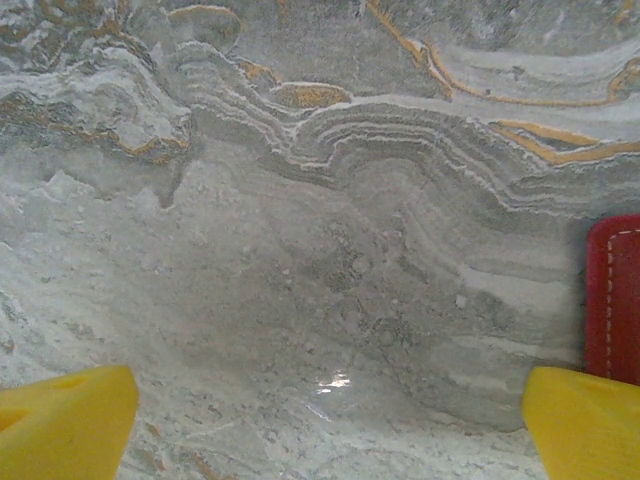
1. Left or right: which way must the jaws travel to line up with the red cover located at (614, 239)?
right
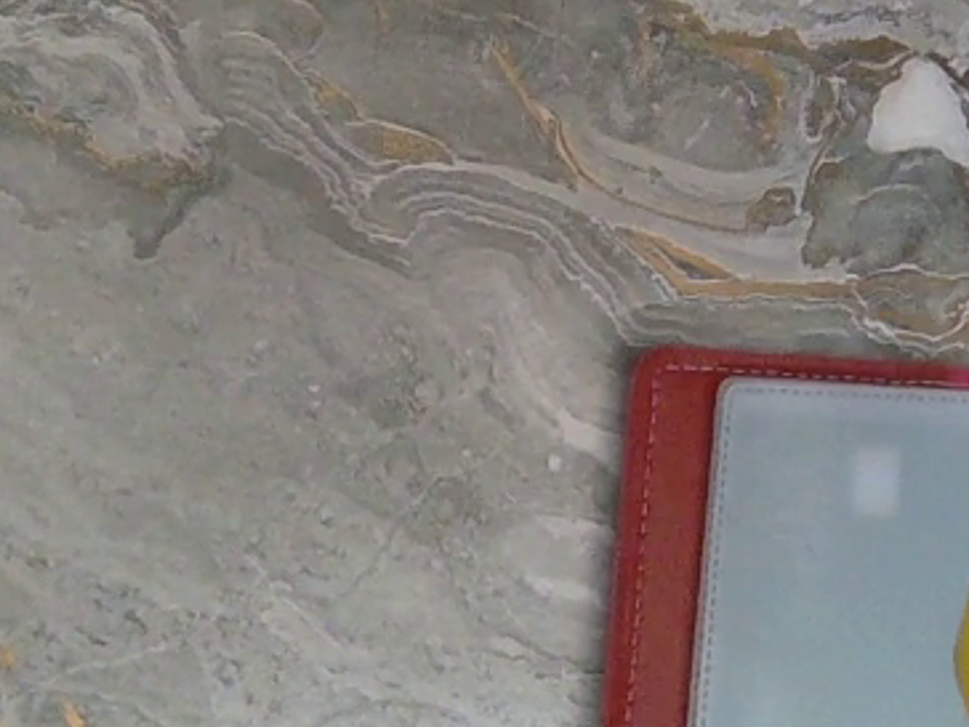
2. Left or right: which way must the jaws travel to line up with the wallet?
right
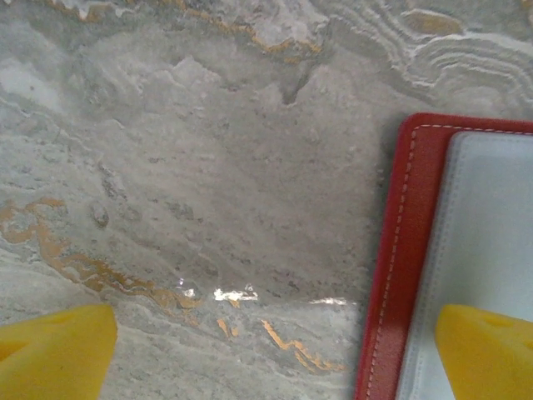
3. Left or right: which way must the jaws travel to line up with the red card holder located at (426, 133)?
right
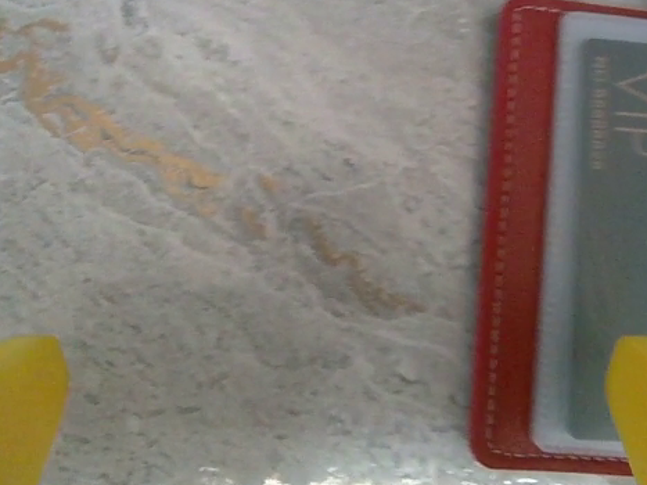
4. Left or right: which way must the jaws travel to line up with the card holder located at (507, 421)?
right
